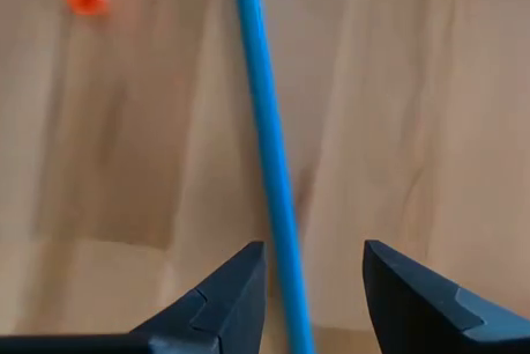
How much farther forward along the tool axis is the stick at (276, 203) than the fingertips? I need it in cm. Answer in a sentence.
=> Along the tool axis, the stick at (276, 203) sits beyond the tool tip by 1.7 cm.
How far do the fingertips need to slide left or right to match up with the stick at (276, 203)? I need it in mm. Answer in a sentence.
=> The off-center distance of the stick at (276, 203) from the gripper centerline is 13 mm to the left.
